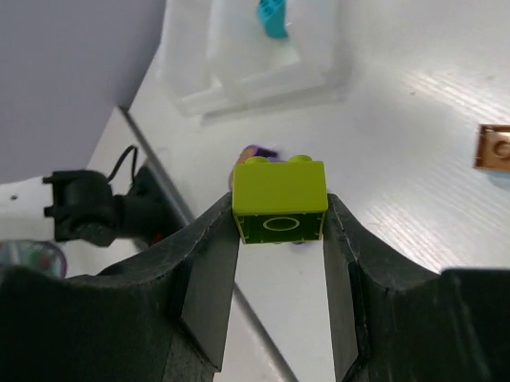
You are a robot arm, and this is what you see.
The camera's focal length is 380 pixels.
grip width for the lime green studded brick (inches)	1.3
